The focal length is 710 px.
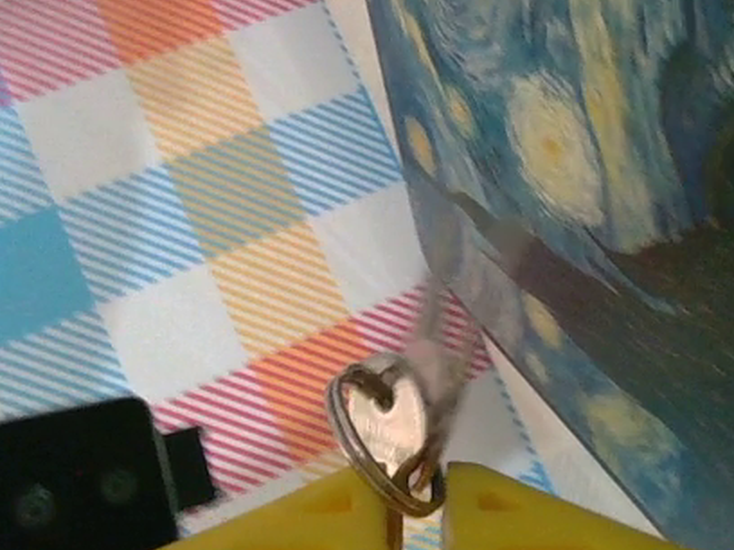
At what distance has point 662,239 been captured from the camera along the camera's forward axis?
0.367 ft

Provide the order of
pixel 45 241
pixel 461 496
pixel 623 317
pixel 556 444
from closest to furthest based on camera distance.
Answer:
pixel 461 496 < pixel 623 317 < pixel 556 444 < pixel 45 241

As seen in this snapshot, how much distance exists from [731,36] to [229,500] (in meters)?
0.53

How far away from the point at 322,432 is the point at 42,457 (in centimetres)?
40.2

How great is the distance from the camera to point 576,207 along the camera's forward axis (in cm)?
13.4

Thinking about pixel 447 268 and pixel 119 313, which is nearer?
pixel 447 268

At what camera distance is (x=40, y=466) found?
0.560 ft

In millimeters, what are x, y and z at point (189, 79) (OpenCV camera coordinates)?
(-145, -161, 582)

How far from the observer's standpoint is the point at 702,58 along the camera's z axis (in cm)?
8.7

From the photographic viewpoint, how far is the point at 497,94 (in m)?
0.14

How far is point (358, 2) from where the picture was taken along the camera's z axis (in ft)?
1.55

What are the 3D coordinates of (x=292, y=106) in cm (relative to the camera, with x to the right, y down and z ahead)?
(-6.2, -14.2, 59.1)

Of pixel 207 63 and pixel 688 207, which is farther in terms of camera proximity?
pixel 207 63

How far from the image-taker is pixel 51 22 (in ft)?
1.88

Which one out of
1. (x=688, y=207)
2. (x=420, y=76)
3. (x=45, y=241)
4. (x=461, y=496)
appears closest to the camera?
(x=461, y=496)

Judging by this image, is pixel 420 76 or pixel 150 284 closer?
pixel 420 76

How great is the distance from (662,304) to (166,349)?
483 mm

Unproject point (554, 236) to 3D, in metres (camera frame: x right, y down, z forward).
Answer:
(0.040, -0.008, 0.149)

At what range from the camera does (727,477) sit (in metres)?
0.12

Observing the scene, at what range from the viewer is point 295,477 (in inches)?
21.91

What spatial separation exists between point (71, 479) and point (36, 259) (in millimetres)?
422

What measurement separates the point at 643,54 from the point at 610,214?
34mm

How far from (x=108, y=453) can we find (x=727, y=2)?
0.536ft
